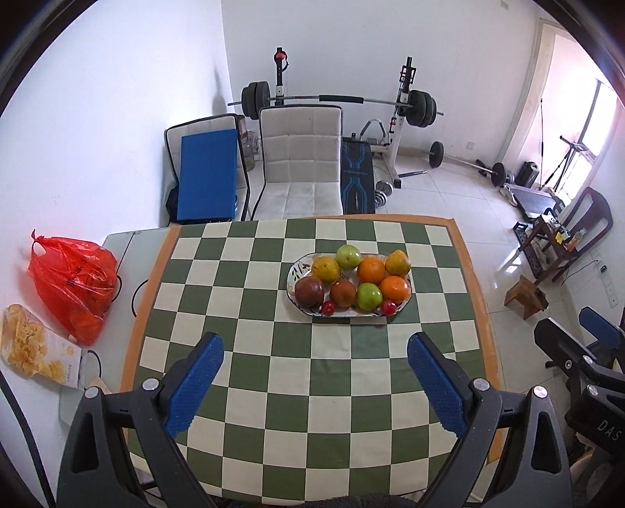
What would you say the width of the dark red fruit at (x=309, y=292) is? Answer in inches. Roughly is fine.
2 inches
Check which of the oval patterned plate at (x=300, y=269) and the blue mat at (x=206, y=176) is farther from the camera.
The blue mat
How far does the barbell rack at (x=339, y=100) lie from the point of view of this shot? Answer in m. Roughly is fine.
1.51 metres
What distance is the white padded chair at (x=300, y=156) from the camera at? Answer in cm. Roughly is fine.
113 centimetres
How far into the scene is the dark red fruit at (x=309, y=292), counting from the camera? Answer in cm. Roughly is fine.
46 centimetres
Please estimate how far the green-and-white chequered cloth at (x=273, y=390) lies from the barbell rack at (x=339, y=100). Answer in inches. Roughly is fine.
74 inches
